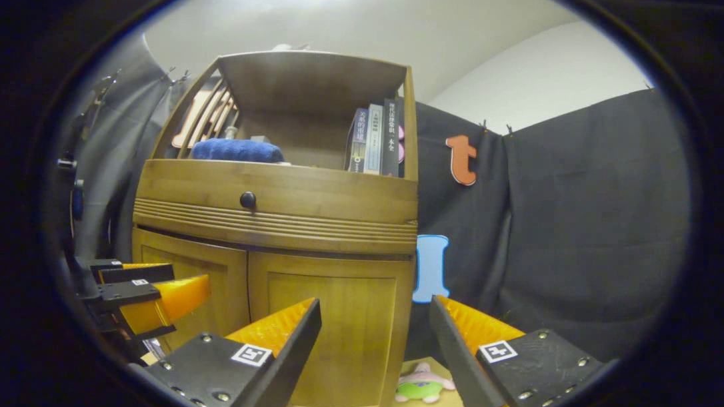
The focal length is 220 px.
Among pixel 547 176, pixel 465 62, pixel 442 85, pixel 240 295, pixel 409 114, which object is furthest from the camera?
pixel 442 85

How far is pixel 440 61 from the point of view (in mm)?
1857

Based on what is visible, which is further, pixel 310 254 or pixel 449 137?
pixel 449 137

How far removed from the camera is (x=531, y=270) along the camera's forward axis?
631 millimetres

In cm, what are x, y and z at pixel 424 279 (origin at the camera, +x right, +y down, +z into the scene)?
(21.2, 29.4, 66.4)

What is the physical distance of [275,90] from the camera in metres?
0.556

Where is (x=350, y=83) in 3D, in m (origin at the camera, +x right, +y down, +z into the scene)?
(-0.039, -0.405, 0.541)

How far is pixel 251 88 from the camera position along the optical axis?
1.739ft

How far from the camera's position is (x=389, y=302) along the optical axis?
307 mm

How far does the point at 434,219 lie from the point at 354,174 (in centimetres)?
53.0

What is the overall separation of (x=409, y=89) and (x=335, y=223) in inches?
16.77

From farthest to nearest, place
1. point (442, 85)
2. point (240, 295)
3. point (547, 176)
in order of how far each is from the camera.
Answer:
point (442, 85), point (547, 176), point (240, 295)

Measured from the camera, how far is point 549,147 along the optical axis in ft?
2.144

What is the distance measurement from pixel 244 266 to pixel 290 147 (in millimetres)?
494

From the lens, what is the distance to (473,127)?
946mm

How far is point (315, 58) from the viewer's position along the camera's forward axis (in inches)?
17.32

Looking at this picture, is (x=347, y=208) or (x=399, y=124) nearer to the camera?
(x=347, y=208)

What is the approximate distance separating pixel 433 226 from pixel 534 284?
0.529 meters

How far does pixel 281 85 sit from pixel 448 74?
96.41 inches

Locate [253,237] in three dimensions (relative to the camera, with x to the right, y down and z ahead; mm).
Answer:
(-146, 50, 257)

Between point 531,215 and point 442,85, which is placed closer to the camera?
point 531,215

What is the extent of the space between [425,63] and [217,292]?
9.273 ft

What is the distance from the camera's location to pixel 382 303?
304mm
